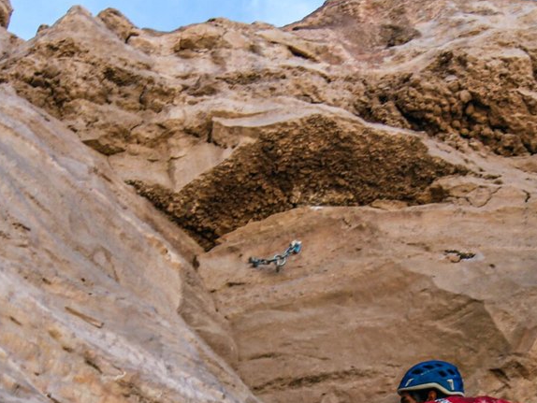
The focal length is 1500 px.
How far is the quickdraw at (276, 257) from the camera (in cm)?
858.6
